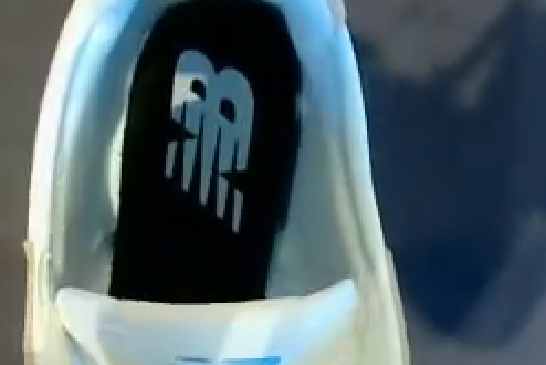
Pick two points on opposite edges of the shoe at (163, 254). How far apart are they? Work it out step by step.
Real size ~ 9.0 cm
Edges: (29, 278), (379, 217)
Size in the image = sqrt((379 - 29)**2 + (278 - 217)**2) = 355 px
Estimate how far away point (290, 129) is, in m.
0.144
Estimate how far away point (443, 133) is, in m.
0.192
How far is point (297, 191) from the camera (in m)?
0.146
